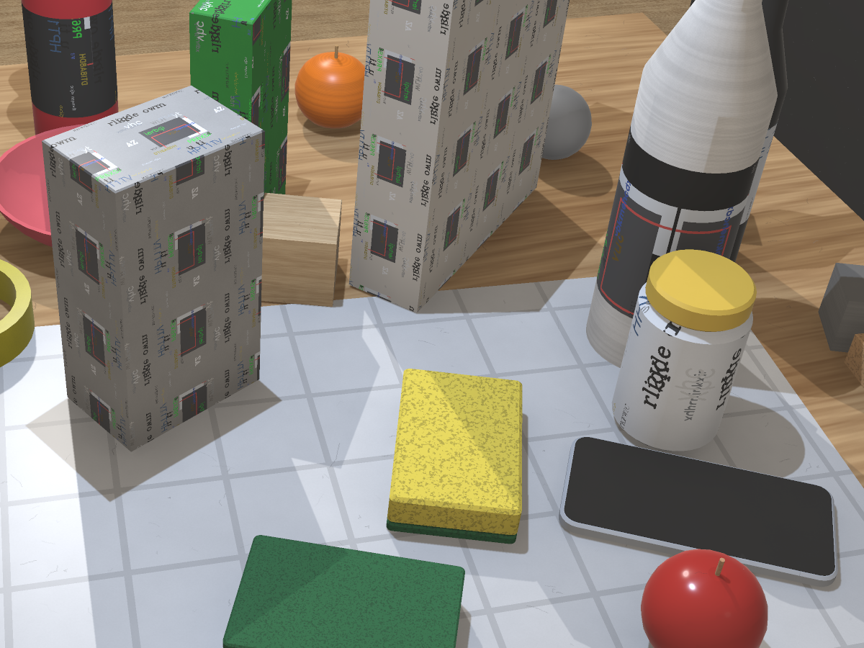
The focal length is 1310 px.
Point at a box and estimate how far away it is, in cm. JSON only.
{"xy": [158, 261], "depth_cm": 66.4}
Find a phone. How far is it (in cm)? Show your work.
Location: (700, 510)
Endpoints: (565, 480), (835, 539)
Size in the image = sqrt((835 - 565)^2 + (539 - 480)^2) = 276 px
Real size: about 15.0 cm
Depth = focal length * real size / size in the image = 1310 * 15.0 / 276 = 71.2 cm
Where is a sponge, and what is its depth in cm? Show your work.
Location: (458, 457)
Endpoints: (394, 449), (521, 463)
Size in the image = sqrt((521 - 394)^2 + (463 - 449)^2) = 128 px
Real size: about 6.9 cm
Depth = focal length * real size / size in the image = 1310 * 6.9 / 128 = 70.6 cm
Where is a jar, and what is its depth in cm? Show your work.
Location: (684, 350)
Endpoints: (660, 449), (709, 252)
Size in the image = sqrt((709 - 660)^2 + (449 - 252)^2) = 203 px
Real size: about 11.8 cm
Depth = focal length * real size / size in the image = 1310 * 11.8 / 203 = 76.1 cm
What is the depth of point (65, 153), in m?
0.640
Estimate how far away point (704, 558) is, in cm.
63.3
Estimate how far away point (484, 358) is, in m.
0.820
